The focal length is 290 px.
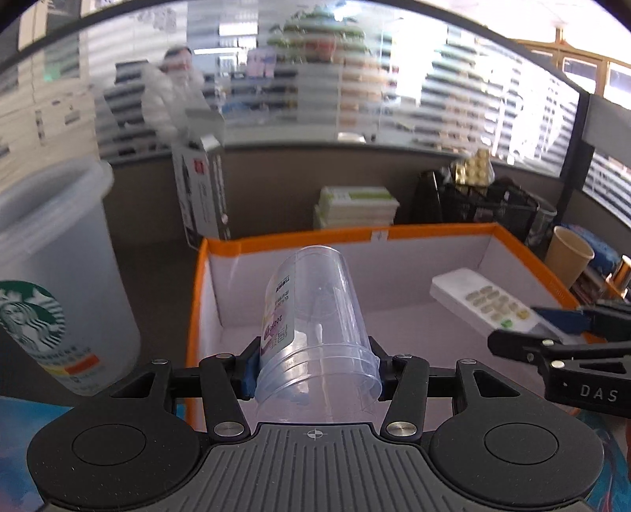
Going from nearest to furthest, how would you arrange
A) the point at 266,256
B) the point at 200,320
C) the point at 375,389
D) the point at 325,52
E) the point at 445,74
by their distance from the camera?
the point at 375,389 < the point at 200,320 < the point at 266,256 < the point at 325,52 < the point at 445,74

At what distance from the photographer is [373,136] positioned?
0.355 m

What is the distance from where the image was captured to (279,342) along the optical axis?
10.4 centimetres

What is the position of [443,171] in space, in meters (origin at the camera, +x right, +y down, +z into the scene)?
(0.175, -0.139, 0.365)

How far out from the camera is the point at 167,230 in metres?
0.375

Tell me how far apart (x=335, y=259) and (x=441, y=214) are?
261 millimetres

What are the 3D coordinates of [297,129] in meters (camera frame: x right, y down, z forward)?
(-0.024, -0.177, 0.335)

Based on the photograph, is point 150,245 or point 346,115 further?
point 150,245

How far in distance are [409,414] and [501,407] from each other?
2.6cm

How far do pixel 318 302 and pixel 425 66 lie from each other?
1.204ft

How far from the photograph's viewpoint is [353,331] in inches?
4.18

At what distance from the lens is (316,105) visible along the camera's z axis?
31.9 centimetres

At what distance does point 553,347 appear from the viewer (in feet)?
0.376

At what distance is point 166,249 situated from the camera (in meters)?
0.372

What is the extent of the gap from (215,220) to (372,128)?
230mm

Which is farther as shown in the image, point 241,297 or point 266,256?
point 241,297

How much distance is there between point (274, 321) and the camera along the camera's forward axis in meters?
0.116

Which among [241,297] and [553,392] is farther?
[241,297]

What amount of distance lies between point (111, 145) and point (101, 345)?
26.7cm

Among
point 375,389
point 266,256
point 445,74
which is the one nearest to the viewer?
point 375,389

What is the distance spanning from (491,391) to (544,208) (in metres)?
0.532

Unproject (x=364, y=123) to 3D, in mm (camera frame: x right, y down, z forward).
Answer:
(62, -193, 343)

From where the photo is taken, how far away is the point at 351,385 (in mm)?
90
